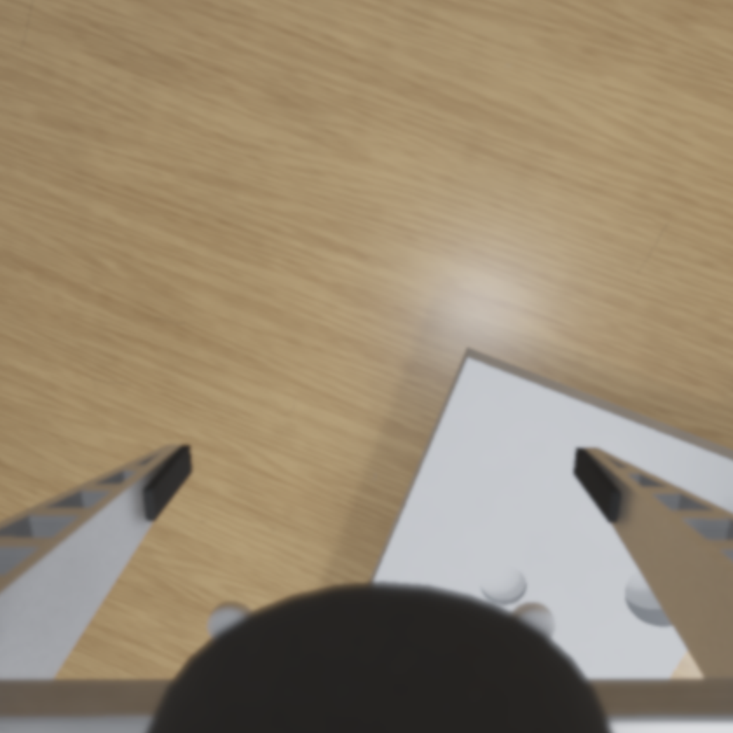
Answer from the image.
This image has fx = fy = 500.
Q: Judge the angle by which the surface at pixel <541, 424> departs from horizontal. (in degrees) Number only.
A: 0
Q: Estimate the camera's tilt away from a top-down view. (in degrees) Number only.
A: 18
